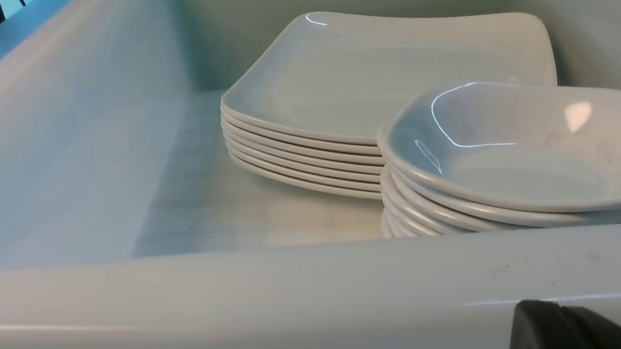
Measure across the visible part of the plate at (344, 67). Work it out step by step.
Real span ≈ 24.0 cm
Edges: (241, 78), (555, 79)
Span in pixels = sqrt((555 - 241)^2 + (79 - 78)^2) = 314 px
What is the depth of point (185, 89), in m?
0.561
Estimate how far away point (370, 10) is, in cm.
57.2
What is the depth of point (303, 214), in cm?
40.9
